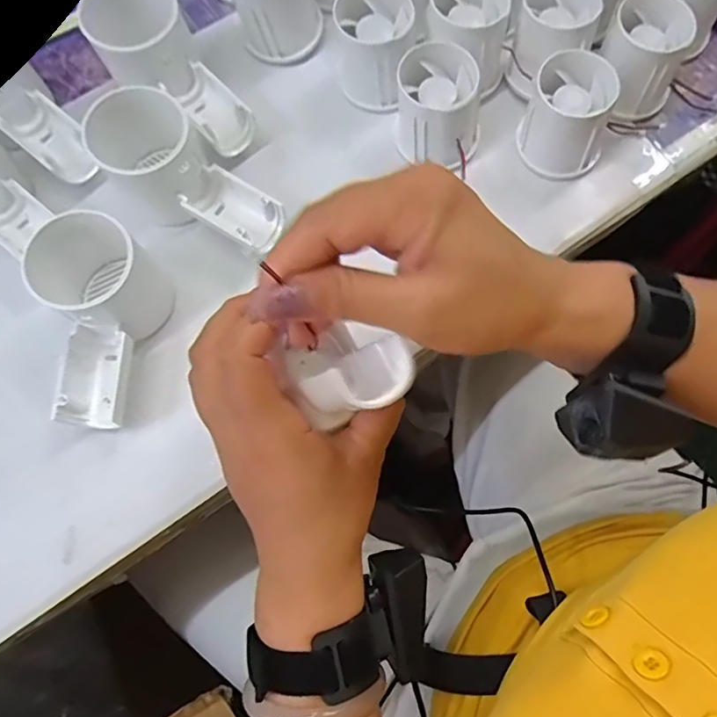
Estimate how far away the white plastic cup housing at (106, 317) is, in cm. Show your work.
Edge pixels: (68, 210), (117, 429)
True span ≈ 13.0 cm
Apparent span = √((117 − 68)² + (429 − 210)²) = 224 px
Focal length ≈ 530 px
Distance = focal length × true span ÷ apparent span = 530 × 13.0 ÷ 224 = 30.8 cm
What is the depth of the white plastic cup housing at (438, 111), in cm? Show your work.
Edge pixels: (436, 38), (436, 164)
True span ≈ 8.3 cm
Apparent span = 164 − 38 = 126 px
Distance = focal length × true span ÷ apparent span = 530 × 8.3 ÷ 126 = 34.9 cm
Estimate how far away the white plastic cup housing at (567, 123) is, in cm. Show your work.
Edge pixels: (589, 50), (546, 178)
True span ≈ 8.9 cm
Apparent span = √((589 − 546)² + (178 − 50)²) = 135 px
Distance = focal length × true span ÷ apparent span = 530 × 8.9 ÷ 135 = 34.9 cm
